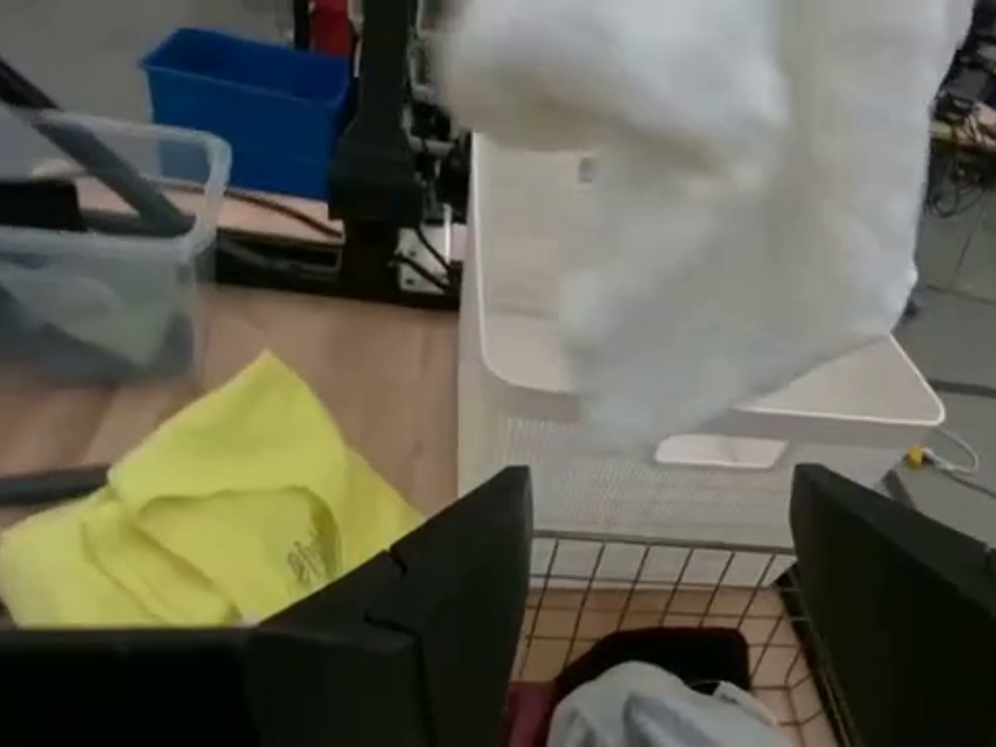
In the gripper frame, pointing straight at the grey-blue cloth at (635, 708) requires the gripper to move down.
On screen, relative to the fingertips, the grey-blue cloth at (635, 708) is lower.
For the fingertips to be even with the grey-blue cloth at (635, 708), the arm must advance 0.142 m.
